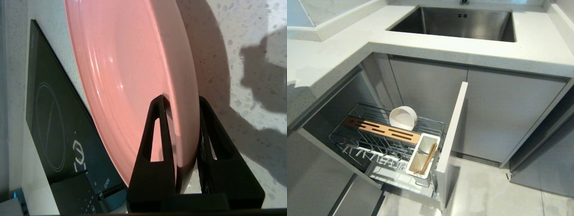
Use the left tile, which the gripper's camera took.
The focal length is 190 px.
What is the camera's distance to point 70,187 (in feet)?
1.371

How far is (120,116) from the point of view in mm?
222

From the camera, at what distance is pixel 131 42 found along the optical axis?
0.180 metres

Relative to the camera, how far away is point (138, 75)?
0.181 meters

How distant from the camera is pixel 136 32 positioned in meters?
0.168

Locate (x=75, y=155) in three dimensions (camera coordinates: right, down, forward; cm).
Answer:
(-12.0, 8.6, 35.8)

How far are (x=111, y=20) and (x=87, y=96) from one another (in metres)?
0.100

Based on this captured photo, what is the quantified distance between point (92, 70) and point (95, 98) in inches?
1.34

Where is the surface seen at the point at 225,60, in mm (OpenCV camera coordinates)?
(57, -34, 131)

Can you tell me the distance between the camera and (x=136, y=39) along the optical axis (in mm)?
170

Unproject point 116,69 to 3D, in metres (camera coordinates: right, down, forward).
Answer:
(-0.030, -0.042, 0.217)

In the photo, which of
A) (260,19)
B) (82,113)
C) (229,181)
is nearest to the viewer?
(229,181)

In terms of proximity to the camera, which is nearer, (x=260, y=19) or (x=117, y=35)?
(x=260, y=19)

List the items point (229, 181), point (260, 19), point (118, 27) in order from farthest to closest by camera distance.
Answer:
point (118, 27) → point (260, 19) → point (229, 181)

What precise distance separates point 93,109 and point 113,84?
46 mm

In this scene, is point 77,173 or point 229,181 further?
point 77,173

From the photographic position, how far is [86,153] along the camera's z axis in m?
0.320

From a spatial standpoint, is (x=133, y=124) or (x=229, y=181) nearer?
(x=229, y=181)

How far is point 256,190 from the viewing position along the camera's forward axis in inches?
2.55

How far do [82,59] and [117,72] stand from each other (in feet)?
0.200

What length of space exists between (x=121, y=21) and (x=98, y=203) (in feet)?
0.867

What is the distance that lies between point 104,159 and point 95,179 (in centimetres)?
5.9

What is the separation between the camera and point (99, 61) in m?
0.237
